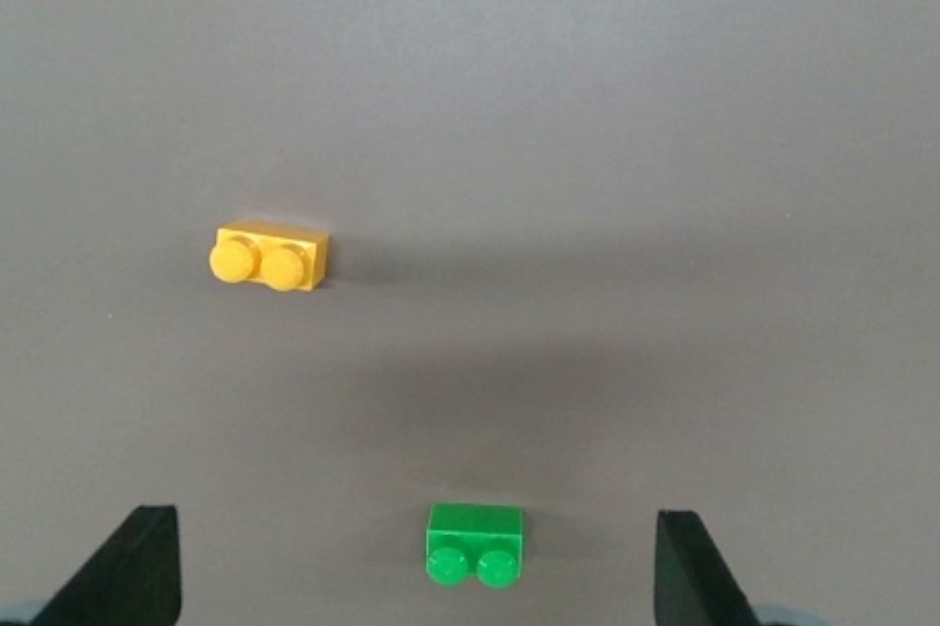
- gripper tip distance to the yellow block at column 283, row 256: 34.0 cm
